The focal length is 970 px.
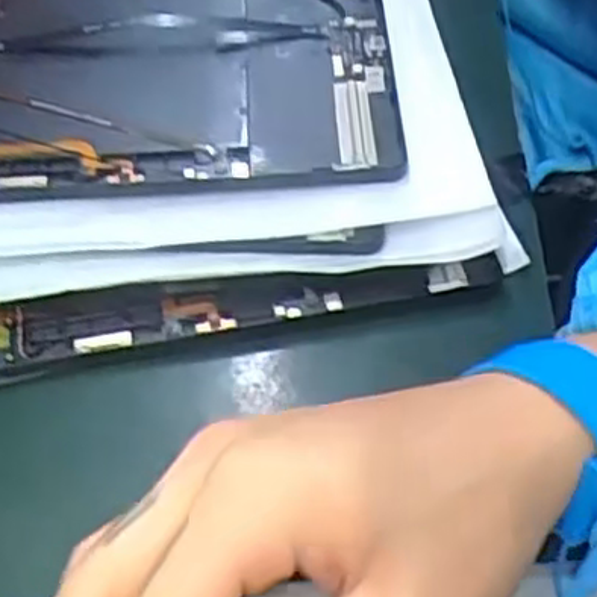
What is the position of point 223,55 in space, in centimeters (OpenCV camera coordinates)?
(-3.1, -9.9, 40.7)

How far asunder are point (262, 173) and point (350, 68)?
6.8 centimetres

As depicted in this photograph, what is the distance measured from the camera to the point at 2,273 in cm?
33.3

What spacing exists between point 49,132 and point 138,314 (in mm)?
86

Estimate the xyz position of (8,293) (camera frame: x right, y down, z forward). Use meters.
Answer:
(-0.100, -0.002, 0.329)

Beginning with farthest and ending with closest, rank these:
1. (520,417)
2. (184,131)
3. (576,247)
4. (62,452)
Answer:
1. (576,247)
2. (184,131)
3. (62,452)
4. (520,417)

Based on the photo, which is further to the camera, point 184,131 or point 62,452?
point 184,131

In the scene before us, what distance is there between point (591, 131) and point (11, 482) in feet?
1.654

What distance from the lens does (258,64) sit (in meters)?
0.398

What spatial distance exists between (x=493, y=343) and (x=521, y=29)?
0.400 m

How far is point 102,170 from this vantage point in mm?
355

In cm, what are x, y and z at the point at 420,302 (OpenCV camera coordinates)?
(4.2, 0.2, 34.1)

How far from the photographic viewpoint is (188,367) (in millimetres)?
331

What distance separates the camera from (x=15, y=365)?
32.5 cm

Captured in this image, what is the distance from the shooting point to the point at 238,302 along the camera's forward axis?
1.126 ft

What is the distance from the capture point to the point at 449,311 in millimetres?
346

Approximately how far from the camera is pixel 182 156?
36.0 centimetres

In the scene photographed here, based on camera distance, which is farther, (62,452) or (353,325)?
(353,325)

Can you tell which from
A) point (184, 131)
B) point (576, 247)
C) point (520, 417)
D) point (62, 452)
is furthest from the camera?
point (576, 247)

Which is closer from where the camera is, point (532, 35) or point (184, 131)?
point (184, 131)

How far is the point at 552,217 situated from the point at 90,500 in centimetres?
40.9

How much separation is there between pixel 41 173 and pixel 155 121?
51 millimetres

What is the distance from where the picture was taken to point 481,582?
221 mm
